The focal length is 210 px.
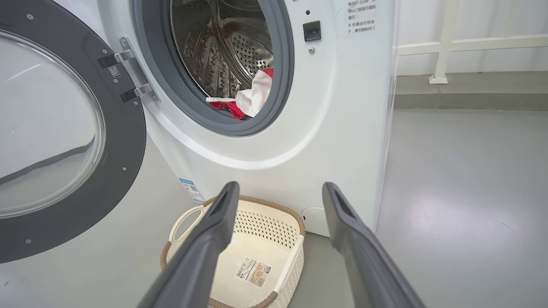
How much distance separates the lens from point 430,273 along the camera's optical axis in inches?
15.91

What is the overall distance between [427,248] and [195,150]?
575 mm

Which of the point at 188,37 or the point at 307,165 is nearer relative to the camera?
the point at 307,165

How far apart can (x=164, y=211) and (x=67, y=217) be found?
1.170ft

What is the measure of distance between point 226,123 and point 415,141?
647 mm

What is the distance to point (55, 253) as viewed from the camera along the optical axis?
696mm

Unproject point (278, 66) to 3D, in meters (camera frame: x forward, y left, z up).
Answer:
(0.314, -0.011, 0.127)

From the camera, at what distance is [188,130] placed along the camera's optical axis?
0.518 meters

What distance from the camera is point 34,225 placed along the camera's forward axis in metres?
0.378

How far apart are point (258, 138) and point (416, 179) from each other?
48.2 centimetres

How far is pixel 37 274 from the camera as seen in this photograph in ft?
2.087

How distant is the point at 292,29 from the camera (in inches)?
10.98

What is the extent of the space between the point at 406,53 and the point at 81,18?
1.026 m

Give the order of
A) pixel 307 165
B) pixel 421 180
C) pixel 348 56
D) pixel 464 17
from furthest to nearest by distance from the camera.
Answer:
pixel 464 17, pixel 421 180, pixel 307 165, pixel 348 56

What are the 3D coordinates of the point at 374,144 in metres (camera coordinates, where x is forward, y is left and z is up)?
(0.302, -0.149, 0.011)

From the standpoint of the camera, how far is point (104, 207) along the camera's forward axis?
1.529 feet

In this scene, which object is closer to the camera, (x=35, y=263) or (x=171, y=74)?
(x=171, y=74)

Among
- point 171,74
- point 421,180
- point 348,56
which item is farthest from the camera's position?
point 421,180

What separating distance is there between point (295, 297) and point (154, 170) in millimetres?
868

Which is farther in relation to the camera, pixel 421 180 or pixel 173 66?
pixel 421 180

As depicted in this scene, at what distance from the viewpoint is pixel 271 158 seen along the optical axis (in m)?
0.440

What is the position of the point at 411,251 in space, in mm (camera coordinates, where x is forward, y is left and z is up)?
(445, -305, -216)

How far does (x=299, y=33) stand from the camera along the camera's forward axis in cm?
27.8
